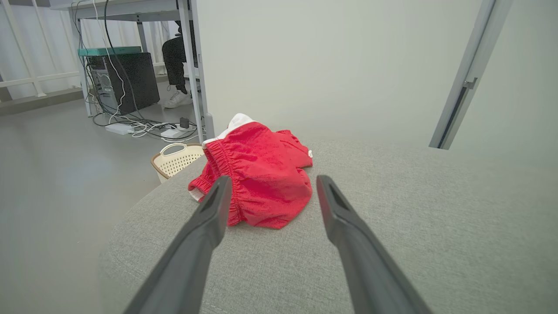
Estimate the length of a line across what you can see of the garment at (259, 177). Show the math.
Physical span ≈ 14.2 cm
Edges: (207, 159), (311, 196)
Span in the image = √((311 − 207)² + (196 − 159)²) = 110 px
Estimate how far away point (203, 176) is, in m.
0.290
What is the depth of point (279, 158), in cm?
27.3
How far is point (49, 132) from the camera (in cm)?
157.9
